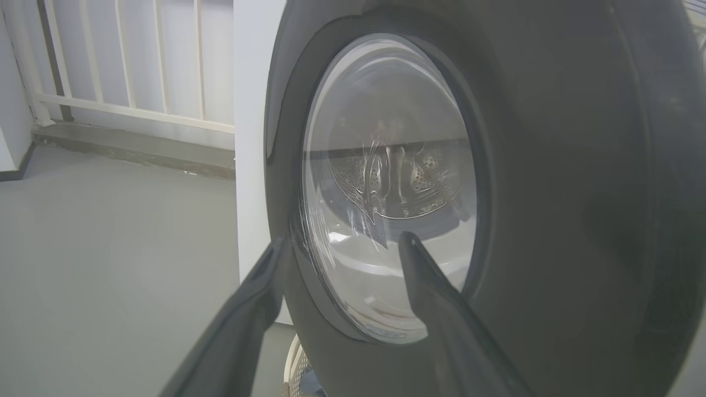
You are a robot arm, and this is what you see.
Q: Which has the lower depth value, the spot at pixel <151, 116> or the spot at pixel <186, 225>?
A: The spot at pixel <186, 225>.
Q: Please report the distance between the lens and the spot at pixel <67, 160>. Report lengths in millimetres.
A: ~1147 mm.
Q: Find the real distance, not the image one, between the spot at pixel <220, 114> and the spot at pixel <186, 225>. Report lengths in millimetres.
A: ~496 mm.
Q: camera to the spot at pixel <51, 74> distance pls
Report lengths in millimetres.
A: ~1062 mm.
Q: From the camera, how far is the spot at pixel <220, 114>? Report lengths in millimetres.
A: ~1145 mm.
